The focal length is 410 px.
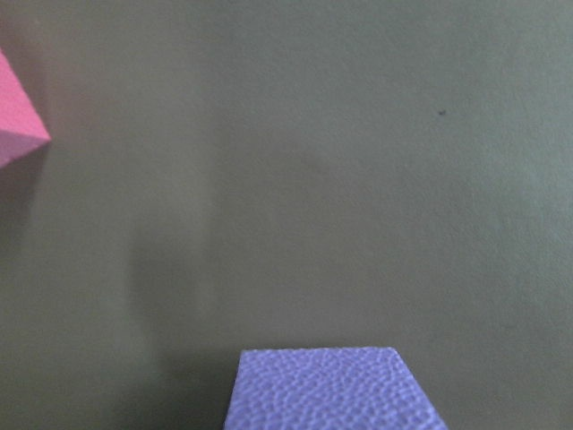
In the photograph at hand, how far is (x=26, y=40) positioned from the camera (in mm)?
162

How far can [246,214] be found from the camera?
0.552 ft

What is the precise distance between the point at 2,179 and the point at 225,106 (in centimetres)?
9.4

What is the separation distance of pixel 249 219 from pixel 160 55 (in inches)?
2.91

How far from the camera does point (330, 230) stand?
16.9 centimetres

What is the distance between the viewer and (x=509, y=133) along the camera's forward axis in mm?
169

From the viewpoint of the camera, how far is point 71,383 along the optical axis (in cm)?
17.1

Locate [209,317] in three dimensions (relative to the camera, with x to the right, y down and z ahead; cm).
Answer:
(-3.2, 4.3, 17.0)

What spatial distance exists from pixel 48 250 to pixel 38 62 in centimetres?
7.5

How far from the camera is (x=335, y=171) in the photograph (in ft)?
0.551

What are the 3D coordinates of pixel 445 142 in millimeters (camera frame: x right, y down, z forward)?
(64, -29, 168)

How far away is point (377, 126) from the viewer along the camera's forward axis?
6.58 inches

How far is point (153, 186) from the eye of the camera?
0.547 feet

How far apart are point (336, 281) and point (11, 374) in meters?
0.139

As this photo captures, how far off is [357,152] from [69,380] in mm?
151

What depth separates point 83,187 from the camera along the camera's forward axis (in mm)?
166

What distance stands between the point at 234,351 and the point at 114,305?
0.173 ft

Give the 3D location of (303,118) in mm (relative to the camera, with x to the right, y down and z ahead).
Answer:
(6, -38, 166)
